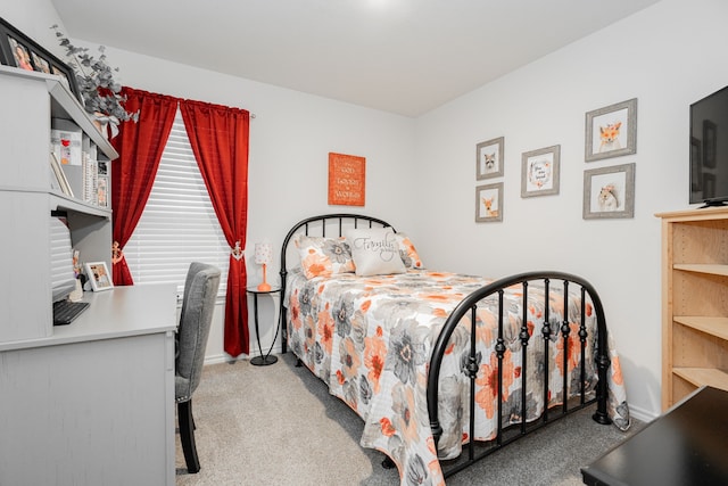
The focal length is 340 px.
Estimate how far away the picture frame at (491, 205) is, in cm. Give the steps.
Endpoints: (489, 183), (489, 222)
True span ≈ 34.2 cm
Span in pixels = 222 − 183 = 39 px
Distance from the camera = focal length × true span ÷ span in pixels = 340 × 34.2 ÷ 39 = 298.2 cm
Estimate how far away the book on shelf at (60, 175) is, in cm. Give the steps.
Endpoints: (51, 152), (70, 197)
True span ≈ 20.4 cm
Span in pixels = √((70 − 51)² + (197 − 152)²) = 49 px
Distance from the camera = focal length × true span ÷ span in pixels = 340 × 20.4 ÷ 49 = 141.6 cm
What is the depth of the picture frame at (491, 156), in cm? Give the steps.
Endpoints: (490, 139), (490, 178)
True span ≈ 34.8 cm
Span in pixels = 178 − 139 = 39 px
Distance from the camera = focal length × true span ÷ span in pixels = 340 × 34.8 ÷ 39 = 303.4 cm
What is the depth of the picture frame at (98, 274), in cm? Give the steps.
Endpoints: (95, 261), (101, 291)
True span ≈ 17.9 cm
Span in pixels = √((101 − 95)² + (291 − 261)²) = 31 px
Distance from the camera = focal length × true span ÷ span in pixels = 340 × 17.9 ÷ 31 = 196.3 cm
